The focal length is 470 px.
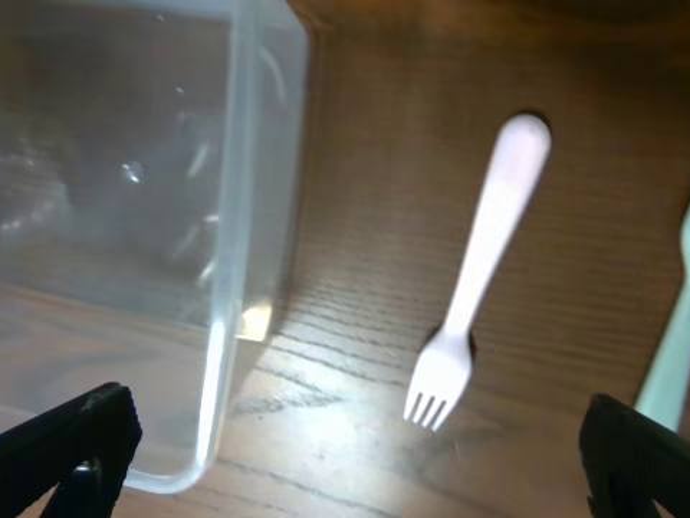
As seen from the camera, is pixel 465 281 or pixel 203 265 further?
pixel 203 265

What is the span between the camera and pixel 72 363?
273 mm

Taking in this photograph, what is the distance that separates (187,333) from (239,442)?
2.72 inches

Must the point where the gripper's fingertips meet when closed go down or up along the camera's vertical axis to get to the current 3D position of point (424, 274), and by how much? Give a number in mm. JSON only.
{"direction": "up", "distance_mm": 27}

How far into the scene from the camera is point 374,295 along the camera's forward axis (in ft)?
0.759

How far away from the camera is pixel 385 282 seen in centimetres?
22.9

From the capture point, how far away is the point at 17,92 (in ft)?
0.794

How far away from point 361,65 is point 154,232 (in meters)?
0.135

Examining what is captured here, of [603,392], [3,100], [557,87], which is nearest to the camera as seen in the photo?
[557,87]

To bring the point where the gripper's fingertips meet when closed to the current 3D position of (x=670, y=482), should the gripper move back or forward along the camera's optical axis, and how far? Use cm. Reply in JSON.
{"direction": "back", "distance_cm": 2.6}

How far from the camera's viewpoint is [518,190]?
20.3cm

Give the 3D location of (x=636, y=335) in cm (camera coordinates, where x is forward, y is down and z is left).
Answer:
(21.2, 3.6, -13.5)

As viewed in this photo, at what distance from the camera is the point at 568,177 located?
0.204m

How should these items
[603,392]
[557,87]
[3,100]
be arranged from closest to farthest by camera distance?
[557,87] → [603,392] → [3,100]

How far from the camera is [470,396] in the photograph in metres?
0.233

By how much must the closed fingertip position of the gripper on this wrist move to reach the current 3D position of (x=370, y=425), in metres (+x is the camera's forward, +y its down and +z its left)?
(0.152, 0.053, -0.012)

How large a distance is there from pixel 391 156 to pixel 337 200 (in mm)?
33

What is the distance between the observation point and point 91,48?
0.755 ft

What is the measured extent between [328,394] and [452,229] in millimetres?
108

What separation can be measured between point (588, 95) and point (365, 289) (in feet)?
0.431

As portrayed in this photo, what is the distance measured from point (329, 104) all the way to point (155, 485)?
0.559ft

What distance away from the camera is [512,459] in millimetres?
236

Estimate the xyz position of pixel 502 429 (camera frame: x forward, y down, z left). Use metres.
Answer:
(0.233, 0.086, -0.079)

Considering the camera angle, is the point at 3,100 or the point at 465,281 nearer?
the point at 465,281

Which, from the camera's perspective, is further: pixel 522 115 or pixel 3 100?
pixel 3 100

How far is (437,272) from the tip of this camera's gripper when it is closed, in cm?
13.8

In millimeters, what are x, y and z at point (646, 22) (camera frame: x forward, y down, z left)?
(186, -97, -123)
